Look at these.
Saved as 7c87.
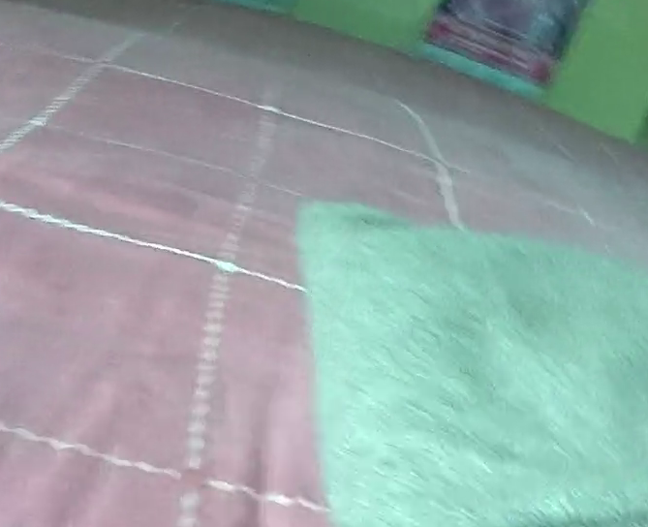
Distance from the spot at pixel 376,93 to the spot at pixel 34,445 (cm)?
71.2 cm.
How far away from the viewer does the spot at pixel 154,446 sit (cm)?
20.9 cm.
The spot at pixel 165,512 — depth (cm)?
18.5 cm.
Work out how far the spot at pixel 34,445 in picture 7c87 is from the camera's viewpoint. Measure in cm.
19.2 cm.
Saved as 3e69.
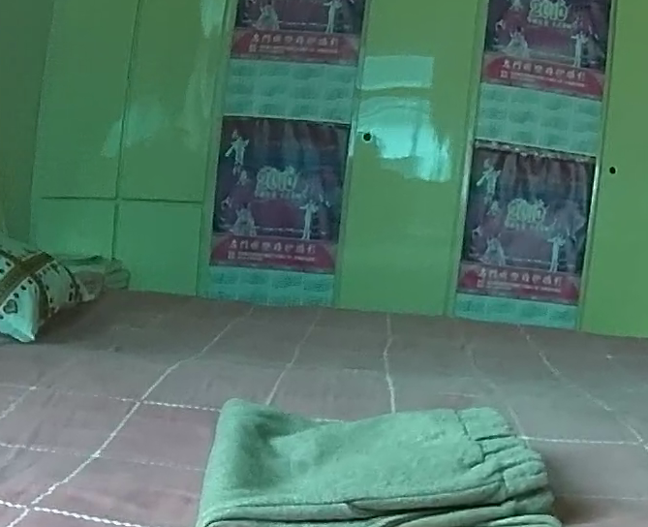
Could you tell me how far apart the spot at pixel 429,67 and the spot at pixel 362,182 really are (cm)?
41.1 cm.
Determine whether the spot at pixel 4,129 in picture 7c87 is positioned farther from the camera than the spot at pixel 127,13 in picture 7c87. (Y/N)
N.
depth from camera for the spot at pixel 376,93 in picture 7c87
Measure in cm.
84.3 cm.
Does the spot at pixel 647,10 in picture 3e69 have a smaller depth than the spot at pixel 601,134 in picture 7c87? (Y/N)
N.
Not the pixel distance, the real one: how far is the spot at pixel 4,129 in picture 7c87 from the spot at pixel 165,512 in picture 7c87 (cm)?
32.0 cm.
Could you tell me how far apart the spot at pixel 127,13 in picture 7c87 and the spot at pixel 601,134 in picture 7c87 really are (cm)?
95.2 cm.
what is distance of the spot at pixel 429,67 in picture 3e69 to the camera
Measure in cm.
216.4 cm.
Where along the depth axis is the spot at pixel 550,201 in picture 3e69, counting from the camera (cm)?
219.3 cm.
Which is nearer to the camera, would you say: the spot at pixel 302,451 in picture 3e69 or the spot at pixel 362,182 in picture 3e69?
The spot at pixel 302,451 in picture 3e69.
